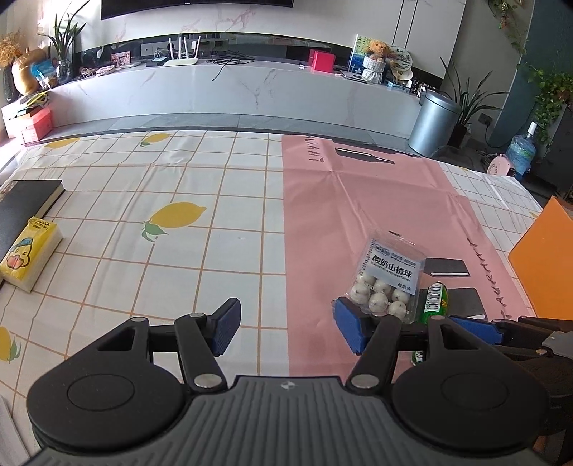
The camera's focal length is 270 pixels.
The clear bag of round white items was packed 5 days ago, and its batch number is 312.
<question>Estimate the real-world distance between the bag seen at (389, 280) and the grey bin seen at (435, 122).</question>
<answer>About 154.3 cm.</answer>
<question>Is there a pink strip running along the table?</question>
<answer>Yes, a pink strip runs along the table.</answer>
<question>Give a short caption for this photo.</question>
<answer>Gripper over a lemon-print tablecloth</answer>
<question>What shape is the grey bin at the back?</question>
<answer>Roughly cylindrical</answer>
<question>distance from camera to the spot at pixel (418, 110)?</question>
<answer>144.1 cm from the camera.</answer>
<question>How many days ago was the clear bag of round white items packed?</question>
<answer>5 days ago</answer>
